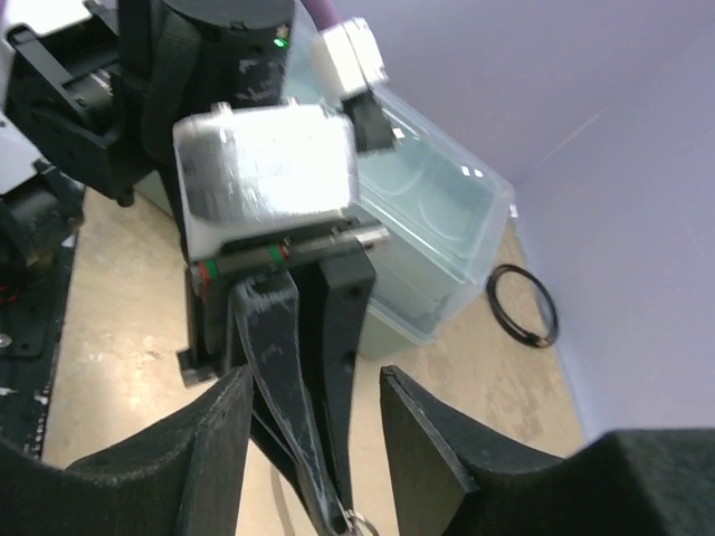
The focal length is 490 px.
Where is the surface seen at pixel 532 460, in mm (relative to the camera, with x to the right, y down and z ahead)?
(24, 27, 69)

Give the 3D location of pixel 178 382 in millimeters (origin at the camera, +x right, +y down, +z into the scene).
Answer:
(-191, 122, 502)

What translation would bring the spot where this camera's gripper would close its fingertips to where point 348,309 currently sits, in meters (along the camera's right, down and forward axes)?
(0.009, -0.012, 0.036)

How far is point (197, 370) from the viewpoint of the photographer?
0.734 ft

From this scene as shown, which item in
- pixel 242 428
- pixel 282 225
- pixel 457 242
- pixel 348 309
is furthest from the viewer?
pixel 457 242

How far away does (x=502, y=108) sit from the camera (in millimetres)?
798

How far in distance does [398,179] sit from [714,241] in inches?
17.95

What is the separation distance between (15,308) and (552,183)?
84.1cm

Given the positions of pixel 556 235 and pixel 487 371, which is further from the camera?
pixel 556 235

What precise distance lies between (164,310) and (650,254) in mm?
675

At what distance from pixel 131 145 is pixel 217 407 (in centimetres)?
18.3

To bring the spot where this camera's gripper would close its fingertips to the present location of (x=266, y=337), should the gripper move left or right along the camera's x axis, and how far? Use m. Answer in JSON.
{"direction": "left", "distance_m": 0.020}

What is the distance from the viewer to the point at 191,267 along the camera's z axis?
167 mm

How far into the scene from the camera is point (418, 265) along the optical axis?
19.23 inches

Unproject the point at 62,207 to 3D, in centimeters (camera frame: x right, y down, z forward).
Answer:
(-25.5, -5.3, 40.0)

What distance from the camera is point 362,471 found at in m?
0.55

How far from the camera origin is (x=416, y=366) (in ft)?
2.16

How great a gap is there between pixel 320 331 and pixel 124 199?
14.8 centimetres

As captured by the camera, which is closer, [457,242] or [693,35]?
[457,242]

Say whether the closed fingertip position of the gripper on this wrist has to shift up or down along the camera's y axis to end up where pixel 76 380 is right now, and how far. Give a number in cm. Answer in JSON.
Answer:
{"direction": "down", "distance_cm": 8.2}

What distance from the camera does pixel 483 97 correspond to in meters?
0.77

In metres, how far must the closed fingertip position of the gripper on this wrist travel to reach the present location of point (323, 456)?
0.07

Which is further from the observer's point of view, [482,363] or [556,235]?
[556,235]

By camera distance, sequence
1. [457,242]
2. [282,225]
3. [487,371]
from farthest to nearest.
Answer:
[487,371]
[457,242]
[282,225]

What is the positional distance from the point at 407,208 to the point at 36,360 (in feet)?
1.28

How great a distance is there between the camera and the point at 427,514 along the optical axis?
0.09 meters

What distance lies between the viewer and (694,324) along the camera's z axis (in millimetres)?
667
